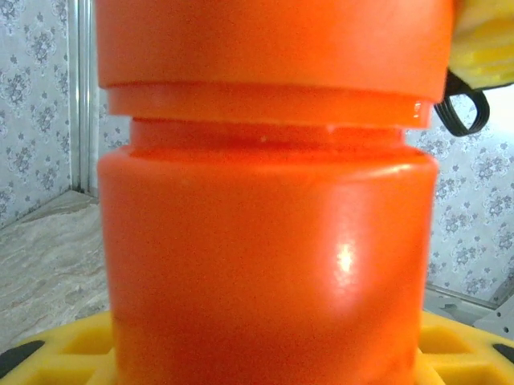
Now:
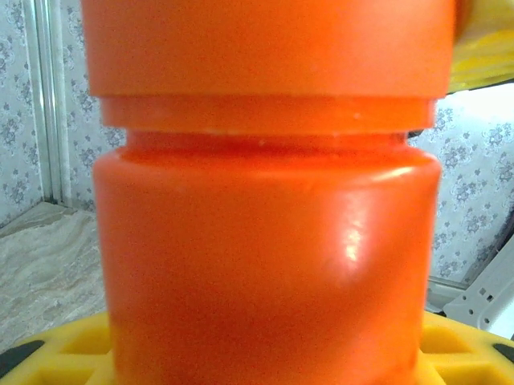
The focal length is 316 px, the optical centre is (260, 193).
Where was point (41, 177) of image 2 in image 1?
[71, 166]
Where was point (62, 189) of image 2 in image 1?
[89, 179]
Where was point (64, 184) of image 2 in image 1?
[92, 174]
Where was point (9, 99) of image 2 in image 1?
[47, 88]
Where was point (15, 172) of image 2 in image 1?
[48, 159]
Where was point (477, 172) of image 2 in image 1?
[513, 186]
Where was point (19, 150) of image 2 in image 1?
[53, 138]
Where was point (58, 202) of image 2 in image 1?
[84, 191]
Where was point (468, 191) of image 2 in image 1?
[502, 205]
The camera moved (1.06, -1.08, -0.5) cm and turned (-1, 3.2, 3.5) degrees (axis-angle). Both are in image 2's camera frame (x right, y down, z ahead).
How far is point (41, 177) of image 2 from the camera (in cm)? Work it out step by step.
In image 1: (71, 166)
Lens distortion: small
Without the rotation = (71, 166) rotated by (1, -3.2, -3.5) degrees = (44, 172)
Parallax in y = 172 - 177 = -5 px, too small to triangulate
Depth ≈ 69.0 cm
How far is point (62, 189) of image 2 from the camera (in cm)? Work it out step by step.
In image 1: (89, 179)
Lens distortion: small
Without the rotation = (89, 179) rotated by (1, -3.2, -3.5) degrees = (65, 184)
Parallax in y = 184 - 189 = -5 px, too small to triangulate
Depth ≈ 72.8 cm
